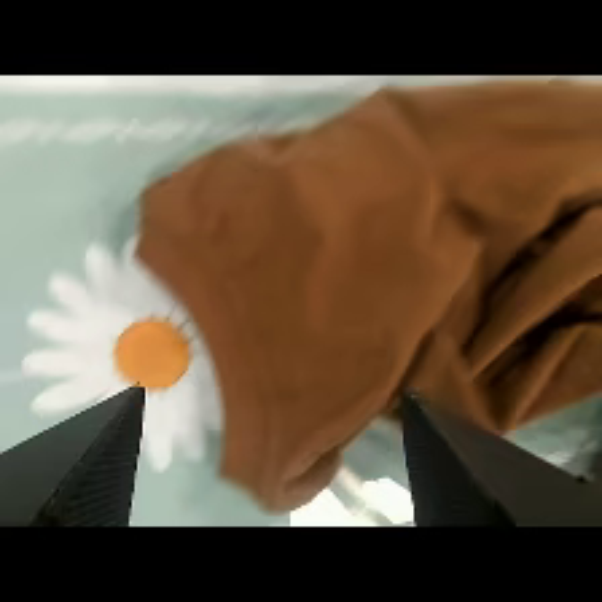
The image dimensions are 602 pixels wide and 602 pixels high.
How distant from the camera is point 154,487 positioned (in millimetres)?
331

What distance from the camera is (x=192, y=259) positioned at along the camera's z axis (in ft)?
1.011

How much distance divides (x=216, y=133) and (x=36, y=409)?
16.2 centimetres

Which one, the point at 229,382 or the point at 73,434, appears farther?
the point at 229,382

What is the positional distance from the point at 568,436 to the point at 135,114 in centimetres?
35.0

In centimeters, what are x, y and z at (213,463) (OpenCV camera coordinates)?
(-3.5, 8.1, 34.3)

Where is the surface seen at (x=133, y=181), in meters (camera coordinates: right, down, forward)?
(-0.071, -0.063, 0.313)

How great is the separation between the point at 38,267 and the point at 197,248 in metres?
0.073

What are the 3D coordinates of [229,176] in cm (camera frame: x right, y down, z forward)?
(-2.4, -6.5, 31.1)

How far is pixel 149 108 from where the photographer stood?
314mm

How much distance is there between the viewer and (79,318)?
308 millimetres

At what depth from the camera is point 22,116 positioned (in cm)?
29.1

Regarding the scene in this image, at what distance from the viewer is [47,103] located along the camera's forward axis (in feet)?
0.968

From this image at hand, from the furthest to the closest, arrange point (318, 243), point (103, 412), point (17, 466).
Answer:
point (318, 243) → point (103, 412) → point (17, 466)

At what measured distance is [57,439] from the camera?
9.6 centimetres

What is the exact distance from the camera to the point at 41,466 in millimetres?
87

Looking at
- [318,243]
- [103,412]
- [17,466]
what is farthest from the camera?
[318,243]

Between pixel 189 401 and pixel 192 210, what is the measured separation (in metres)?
0.098

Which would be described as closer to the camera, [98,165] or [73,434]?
[73,434]

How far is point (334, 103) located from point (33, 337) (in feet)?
0.655

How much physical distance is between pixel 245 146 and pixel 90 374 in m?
0.136

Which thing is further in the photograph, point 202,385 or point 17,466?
point 202,385

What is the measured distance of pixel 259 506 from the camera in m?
0.357
